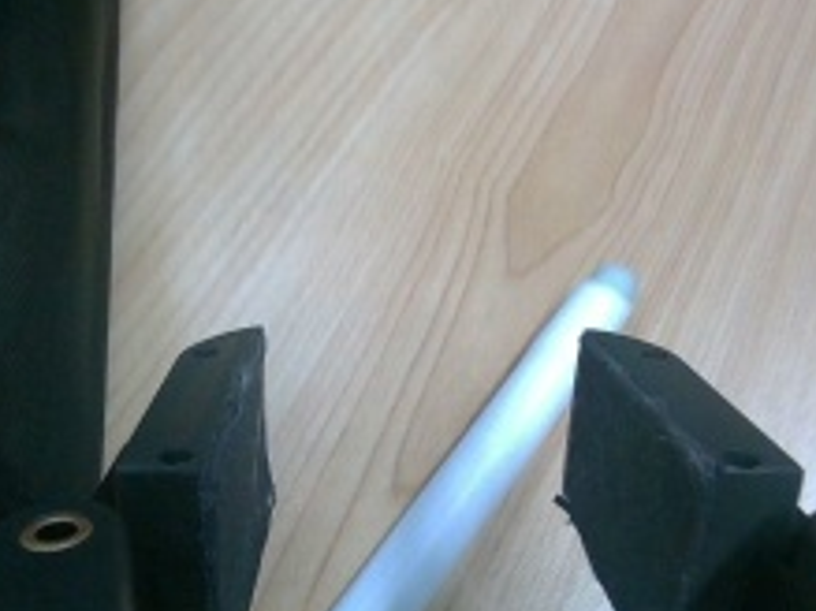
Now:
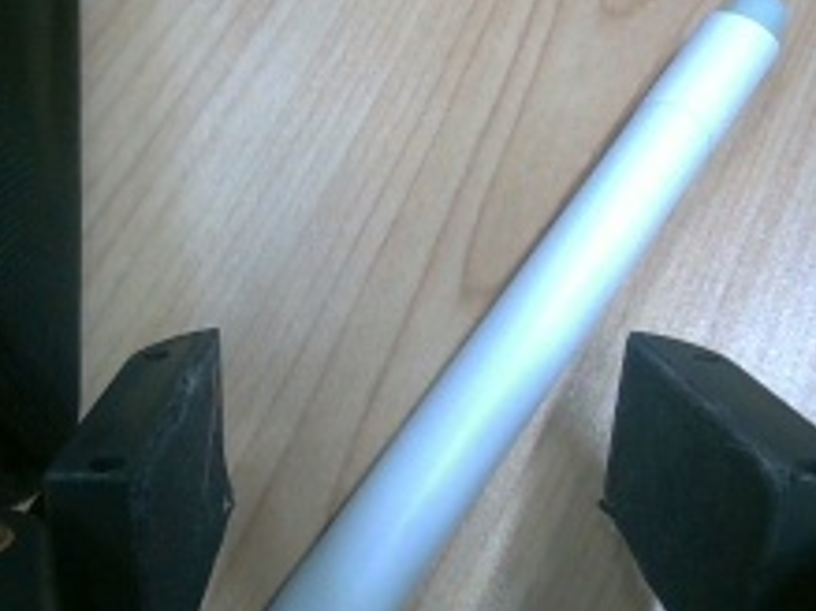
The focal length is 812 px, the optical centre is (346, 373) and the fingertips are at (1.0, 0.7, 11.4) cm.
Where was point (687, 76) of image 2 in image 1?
[563, 328]
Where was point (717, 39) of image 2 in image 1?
[585, 302]
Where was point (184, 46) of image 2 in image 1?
[188, 288]
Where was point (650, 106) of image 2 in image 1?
[543, 340]
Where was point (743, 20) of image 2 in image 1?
[604, 289]
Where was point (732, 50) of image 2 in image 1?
[595, 311]
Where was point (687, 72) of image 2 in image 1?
[566, 321]
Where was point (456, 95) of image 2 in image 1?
[394, 332]
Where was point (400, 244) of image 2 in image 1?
[347, 449]
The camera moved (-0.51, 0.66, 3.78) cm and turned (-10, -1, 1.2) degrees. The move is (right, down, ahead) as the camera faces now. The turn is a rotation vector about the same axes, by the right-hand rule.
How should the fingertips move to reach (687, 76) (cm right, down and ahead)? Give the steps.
In image 1: (563, 328)
Lens distortion: small
With the camera's turn undone = (563, 328) rotated by (10, 1, -1.2) degrees = (582, 177)
Shift in x = 582 - 687 = -105 px
Pixels from centre = 582 - 346 = 236 px
Depth = (focal length * move right - pixels from centre * move ahead) / shift = (812 * (-0.51) - 236 * 3.78) / (-105) = (-414.12 - 892.08) / (-105) = -1306.2 / (-105) = 12.4 cm
Right of the camera = (x - centre x) * depth / focal length = (687 - 346) * 12.4 / 812 = 5.2 cm
Down from the camera = (y - centre y) * depth / focal length = (76 - 373) * 12.4 / 812 = -4.5 cm
Offset = (right, down, depth) - fingertips = (5.2, -4.5, 12.4) - (1.0, 0.7, 11.4) = (4.2, -5.2, 1.0) cm
Would the fingertips close on that exact spot? no
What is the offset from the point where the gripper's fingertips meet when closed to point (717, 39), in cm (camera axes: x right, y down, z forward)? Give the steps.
In image 1: (585, 302)
Lens distortion: small
With the camera's turn undone = (585, 302) rotated by (10, 1, -1.2) degrees = (605, 149)
Shift in x = 605 - 717 = -112 px
Pixels from centre = 605 - 346 = 259 px
Depth = (focal length * move right - pixels from centre * move ahead) / shift = (812 * (-0.51) - 259 * 3.78) / (-112) = (-414.12 - 979.02) / (-112) = -1393.14 / (-112) = 12.4 cm
Right of the camera = (x - centre x) * depth / focal length = (717 - 346) * 12.4 / 812 = 5.7 cm
Down from the camera = (y - centre y) * depth / focal length = (39 - 373) * 12.4 / 812 = -5.1 cm
Offset = (right, down, depth) - fingertips = (5.7, -5.1, 12.4) - (1.0, 0.7, 11.4) = (4.7, -5.8, 1.0) cm
Would the fingertips close on that exact spot? no
